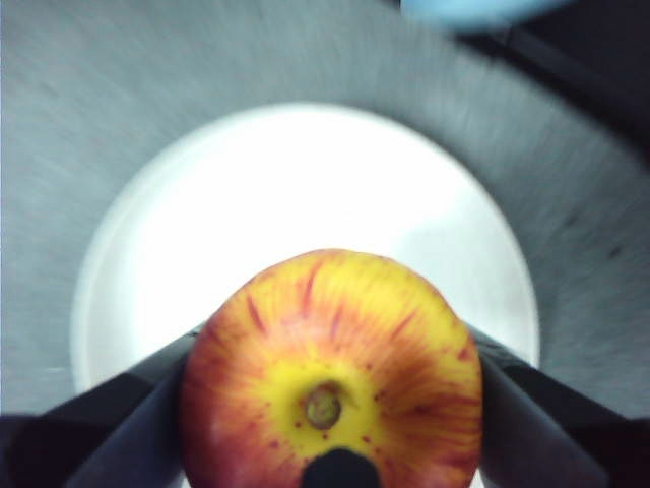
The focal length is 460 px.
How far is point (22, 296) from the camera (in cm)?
24.3
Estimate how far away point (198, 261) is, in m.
0.227
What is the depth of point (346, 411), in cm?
8.7
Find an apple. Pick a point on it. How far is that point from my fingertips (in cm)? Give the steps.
Where the fingertips would meet: at (332, 331), depth ~ 13.4 cm
Apple: at (337, 351), depth ~ 8.8 cm
Forward = object depth - fingertip depth = 8.8 - 13.4 = -4.6 cm
Right of the fingertips ~ 0.1 cm
Down from the fingertips ~ -0.5 cm
Straight-line distance = sqrt(forward**2 + right**2 + down**2) = sqrt((-4.6)**2 + 0.1**2 + (-0.5)**2) = 4.6 cm
